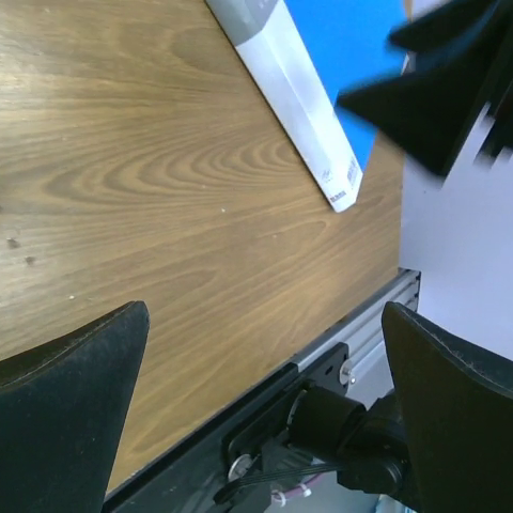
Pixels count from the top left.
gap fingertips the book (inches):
9.4
